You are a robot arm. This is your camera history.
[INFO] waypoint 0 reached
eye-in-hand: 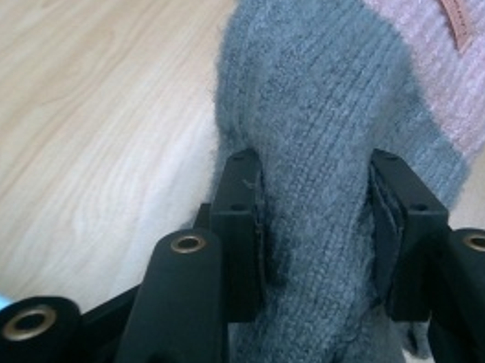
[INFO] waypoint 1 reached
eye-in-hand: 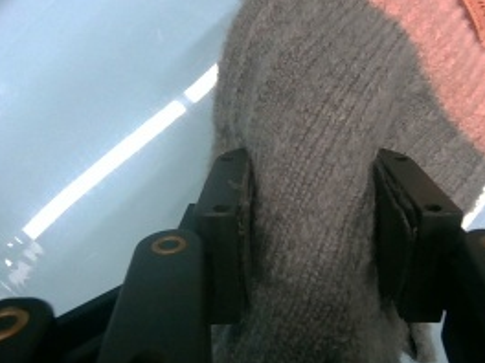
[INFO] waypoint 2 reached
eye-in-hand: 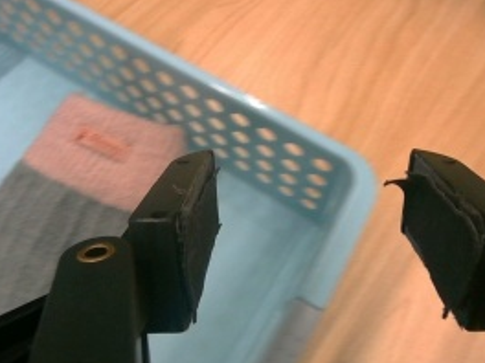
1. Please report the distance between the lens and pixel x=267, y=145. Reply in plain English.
Maybe 198mm.
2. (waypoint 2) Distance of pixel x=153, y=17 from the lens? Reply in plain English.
Maybe 317mm.
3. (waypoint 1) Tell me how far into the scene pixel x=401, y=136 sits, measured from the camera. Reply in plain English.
I'd estimate 106mm.
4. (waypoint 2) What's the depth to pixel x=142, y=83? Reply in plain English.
Roughly 227mm from the viewpoint.
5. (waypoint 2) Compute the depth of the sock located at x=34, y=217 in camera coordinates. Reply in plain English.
219mm.
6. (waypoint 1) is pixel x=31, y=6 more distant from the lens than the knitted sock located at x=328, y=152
yes
